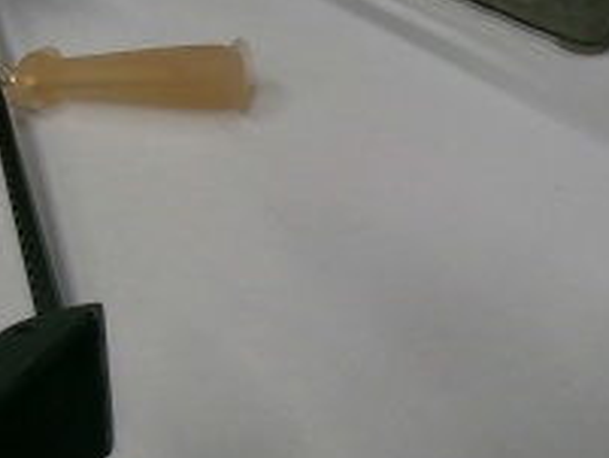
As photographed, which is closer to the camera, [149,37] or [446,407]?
[446,407]

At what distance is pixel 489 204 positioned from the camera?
17.1 cm

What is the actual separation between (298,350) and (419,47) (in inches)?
4.79

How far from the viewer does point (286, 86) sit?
0.719ft

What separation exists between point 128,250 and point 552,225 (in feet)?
0.363

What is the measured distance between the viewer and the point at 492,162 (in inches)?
7.14

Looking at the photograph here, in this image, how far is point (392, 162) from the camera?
0.614 ft

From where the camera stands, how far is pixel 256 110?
21.2 centimetres

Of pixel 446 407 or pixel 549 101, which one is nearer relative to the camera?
pixel 446 407

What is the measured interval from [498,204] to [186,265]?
0.083m

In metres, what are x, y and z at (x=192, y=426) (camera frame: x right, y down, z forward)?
(-0.024, 0.042, 0.141)

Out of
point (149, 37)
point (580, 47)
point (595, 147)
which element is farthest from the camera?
point (149, 37)

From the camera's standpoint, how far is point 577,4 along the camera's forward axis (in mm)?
202

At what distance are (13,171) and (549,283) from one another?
156 millimetres

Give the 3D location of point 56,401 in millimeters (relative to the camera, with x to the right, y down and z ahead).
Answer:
(-28, 19, 74)

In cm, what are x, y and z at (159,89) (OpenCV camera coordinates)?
(-4.5, -4.3, 21.3)

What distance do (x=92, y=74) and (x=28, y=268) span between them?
7.5cm

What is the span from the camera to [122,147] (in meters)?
0.210

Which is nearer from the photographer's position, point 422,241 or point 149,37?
point 422,241

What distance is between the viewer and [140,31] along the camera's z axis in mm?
256

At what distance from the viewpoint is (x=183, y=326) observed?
0.522 feet

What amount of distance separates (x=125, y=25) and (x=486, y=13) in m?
0.134

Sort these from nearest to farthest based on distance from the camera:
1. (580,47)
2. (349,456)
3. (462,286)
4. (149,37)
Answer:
1. (349,456)
2. (462,286)
3. (580,47)
4. (149,37)
